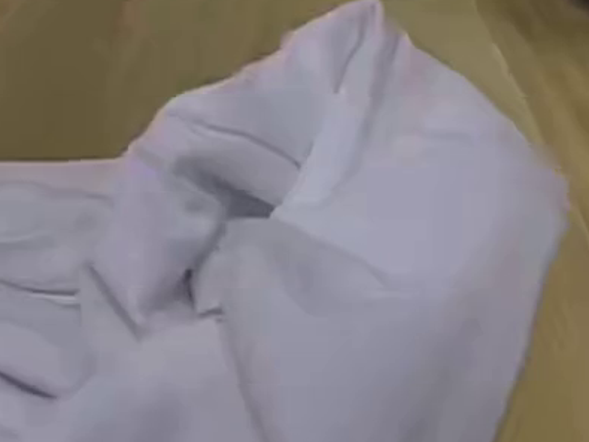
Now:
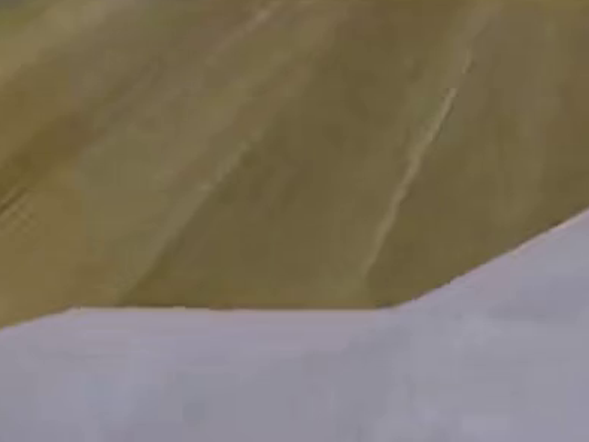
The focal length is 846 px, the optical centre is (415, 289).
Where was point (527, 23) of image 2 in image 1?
out of view
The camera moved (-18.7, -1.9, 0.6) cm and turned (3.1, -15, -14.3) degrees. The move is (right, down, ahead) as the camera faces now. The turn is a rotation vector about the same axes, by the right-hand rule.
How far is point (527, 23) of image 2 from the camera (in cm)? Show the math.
In image 1: out of view, so can't triangulate
Estimated depth ≈ 56.2 cm
